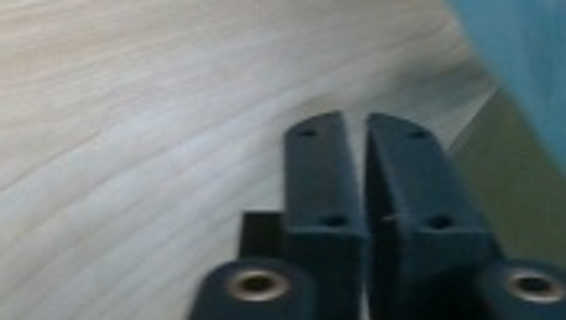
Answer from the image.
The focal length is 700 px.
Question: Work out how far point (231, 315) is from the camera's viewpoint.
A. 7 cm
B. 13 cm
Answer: A

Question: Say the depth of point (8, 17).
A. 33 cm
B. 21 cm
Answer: B

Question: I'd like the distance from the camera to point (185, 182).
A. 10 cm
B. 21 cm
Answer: B

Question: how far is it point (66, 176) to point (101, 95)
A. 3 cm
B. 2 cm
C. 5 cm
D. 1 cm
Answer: A

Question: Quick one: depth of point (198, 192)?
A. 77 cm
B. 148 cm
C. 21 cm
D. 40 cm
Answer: C

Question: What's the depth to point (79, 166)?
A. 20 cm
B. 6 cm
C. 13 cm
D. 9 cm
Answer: A

